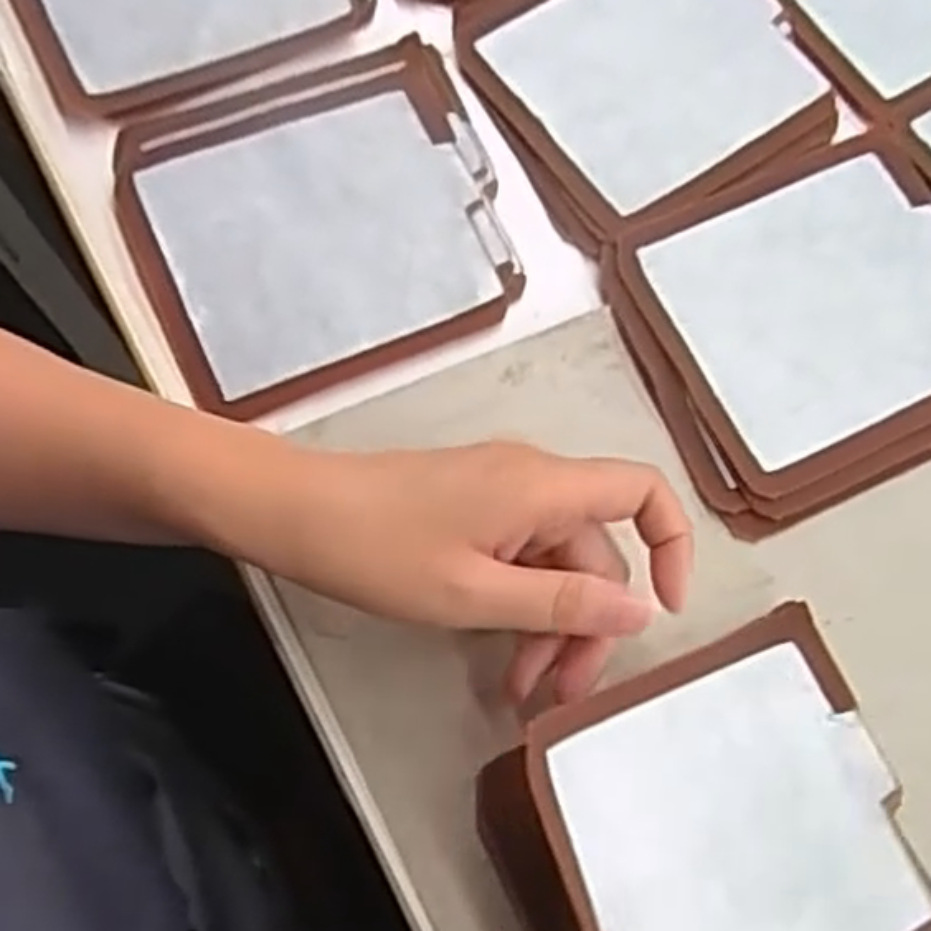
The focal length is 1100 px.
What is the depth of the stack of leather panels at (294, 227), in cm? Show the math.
Edges: (146, 291), (489, 158)
Real size ≈ 15.0 cm
Apparent size = sqrt((489 - 146)^2 + (291 - 158)^2) = 368 px
Depth = focal length * real size / apparent size = 1100 * 15.0 / 368 = 44.8 cm
